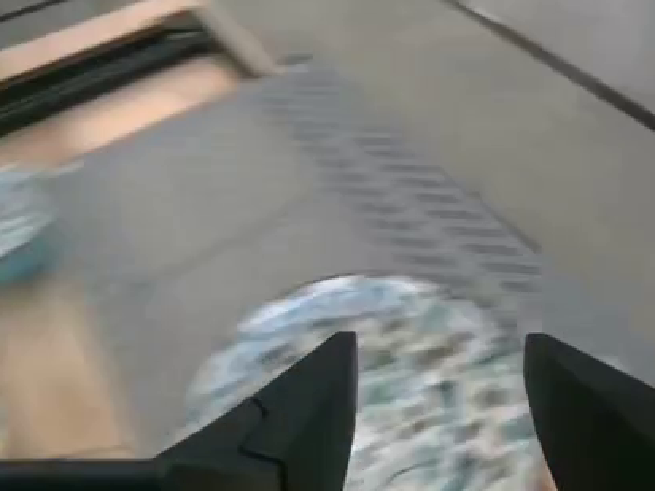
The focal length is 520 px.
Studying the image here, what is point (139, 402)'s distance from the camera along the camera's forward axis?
0.400 m

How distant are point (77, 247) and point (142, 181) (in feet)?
0.284

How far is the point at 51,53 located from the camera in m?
0.686

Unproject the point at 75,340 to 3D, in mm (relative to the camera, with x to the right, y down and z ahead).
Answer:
(-201, 78, 441)

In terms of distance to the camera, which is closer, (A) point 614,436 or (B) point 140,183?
(A) point 614,436

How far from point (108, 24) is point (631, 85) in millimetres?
1718

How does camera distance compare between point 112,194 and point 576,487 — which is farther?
point 112,194

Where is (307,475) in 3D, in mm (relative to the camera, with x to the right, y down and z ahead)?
(-3, 31, 69)

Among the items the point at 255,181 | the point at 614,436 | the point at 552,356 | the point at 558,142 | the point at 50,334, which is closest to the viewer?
the point at 614,436

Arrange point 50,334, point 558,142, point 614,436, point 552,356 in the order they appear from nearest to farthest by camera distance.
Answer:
point 614,436
point 552,356
point 50,334
point 558,142

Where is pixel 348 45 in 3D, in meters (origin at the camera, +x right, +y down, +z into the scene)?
(0.090, -0.775, 2.037)

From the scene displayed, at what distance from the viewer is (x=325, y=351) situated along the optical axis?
0.314ft

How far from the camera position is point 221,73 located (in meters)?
0.646

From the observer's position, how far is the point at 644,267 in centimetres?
126.9

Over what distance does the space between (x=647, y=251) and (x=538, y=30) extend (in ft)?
3.637

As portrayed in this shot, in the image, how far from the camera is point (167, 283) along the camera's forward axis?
459 millimetres

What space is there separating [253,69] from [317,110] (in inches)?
4.58

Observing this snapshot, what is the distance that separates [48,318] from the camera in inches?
18.05

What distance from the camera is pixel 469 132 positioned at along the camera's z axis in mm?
1663

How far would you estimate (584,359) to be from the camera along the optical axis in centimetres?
8.5

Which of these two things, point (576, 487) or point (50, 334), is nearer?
point (576, 487)

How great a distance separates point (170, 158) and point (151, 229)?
91mm

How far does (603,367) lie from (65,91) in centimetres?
67.5
